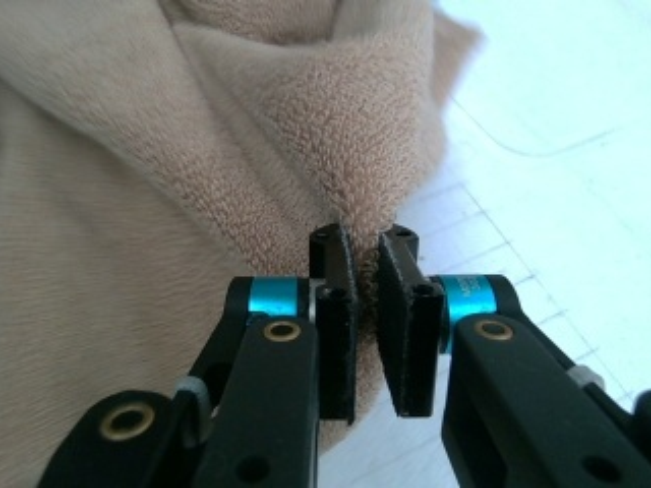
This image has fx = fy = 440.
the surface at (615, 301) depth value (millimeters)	198
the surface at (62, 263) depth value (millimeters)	187
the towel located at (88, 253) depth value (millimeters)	191
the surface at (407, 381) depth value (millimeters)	83
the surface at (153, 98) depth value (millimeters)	169
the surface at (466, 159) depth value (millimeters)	239
